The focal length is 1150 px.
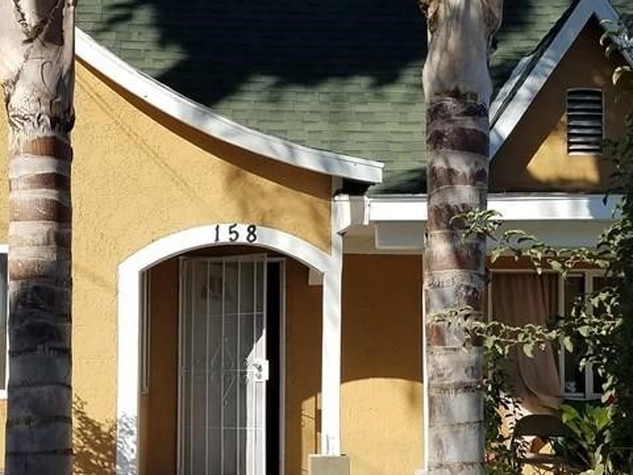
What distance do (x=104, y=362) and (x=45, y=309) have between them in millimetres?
3792

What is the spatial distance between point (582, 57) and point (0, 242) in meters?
6.08

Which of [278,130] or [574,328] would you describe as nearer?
[574,328]

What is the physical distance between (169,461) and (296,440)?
4.40 ft

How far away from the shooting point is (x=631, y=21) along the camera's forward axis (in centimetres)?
543

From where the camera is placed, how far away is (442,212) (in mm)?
6995

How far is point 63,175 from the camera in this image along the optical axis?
7.00 meters

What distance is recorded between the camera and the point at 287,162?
10698 millimetres

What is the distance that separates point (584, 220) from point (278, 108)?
347 cm

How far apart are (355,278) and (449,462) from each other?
17.0 ft

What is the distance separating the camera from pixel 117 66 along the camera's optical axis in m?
10.6

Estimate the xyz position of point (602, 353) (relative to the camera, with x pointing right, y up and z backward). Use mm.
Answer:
(1145, -466, -4637)

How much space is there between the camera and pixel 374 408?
1168 cm

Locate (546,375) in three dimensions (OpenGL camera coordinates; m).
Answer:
(2.43, -1.46, -12.17)

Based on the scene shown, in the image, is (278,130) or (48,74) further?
(278,130)

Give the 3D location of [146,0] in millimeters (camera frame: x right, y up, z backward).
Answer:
(-1929, 2683, -13166)

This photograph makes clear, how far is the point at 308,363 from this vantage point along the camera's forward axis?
1186 cm

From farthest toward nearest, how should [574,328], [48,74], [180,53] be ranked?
[180,53] → [48,74] → [574,328]

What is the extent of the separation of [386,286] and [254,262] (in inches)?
54.3

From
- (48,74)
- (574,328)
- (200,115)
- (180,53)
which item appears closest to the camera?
(574,328)

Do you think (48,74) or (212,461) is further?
(212,461)

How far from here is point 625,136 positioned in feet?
16.4

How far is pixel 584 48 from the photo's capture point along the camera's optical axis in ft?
39.1
